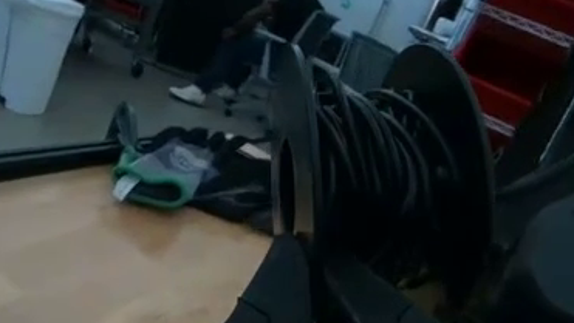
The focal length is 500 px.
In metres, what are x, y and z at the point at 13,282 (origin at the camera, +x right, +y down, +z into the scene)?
(-0.176, 0.077, 0.312)

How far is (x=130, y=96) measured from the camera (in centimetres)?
362.6

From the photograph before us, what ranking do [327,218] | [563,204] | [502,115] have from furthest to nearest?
[502,115] → [563,204] → [327,218]

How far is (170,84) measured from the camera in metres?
4.351

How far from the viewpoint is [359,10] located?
4427 millimetres

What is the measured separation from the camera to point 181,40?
159.55 inches

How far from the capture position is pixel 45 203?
41.1 cm

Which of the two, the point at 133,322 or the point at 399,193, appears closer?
the point at 399,193

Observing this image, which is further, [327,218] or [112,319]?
[112,319]

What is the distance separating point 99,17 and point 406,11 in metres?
2.482

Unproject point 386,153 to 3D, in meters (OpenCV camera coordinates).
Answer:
(0.022, -0.002, 0.112)

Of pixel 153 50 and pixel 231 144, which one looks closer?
pixel 231 144

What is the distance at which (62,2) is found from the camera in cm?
247.8

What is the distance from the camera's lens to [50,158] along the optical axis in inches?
18.05

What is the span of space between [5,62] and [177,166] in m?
2.489

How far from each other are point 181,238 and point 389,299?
0.393m

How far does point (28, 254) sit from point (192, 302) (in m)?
0.121

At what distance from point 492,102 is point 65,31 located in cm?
208.2

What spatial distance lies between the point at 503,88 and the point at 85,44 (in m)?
3.318

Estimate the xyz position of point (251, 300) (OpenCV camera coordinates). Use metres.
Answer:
(-0.005, 0.021, 0.075)

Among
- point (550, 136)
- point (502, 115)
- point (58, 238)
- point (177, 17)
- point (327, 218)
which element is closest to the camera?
point (327, 218)

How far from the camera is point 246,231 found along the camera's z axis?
522mm

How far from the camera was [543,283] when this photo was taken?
183 millimetres
